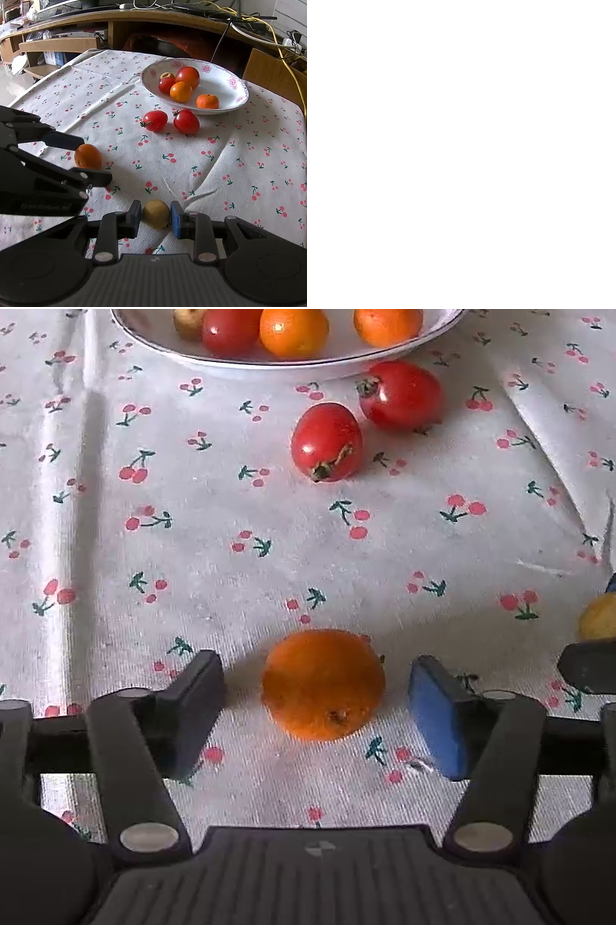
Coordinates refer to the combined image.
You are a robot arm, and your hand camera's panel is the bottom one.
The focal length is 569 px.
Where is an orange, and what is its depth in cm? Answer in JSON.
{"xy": [323, 684], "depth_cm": 13.3}
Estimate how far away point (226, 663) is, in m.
0.168
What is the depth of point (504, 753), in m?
0.078
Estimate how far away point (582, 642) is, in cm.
15.3
